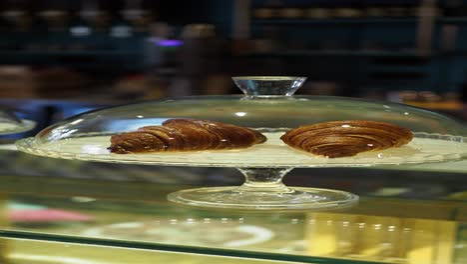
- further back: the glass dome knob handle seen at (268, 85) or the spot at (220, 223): The glass dome knob handle seen at (268, 85)
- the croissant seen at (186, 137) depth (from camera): 83.0 cm
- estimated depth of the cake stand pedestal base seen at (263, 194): 81.5 cm
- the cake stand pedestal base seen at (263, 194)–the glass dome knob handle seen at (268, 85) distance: 11.2 cm
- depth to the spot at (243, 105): 88.8 cm
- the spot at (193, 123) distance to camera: 84.4 cm
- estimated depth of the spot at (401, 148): 84.3 cm
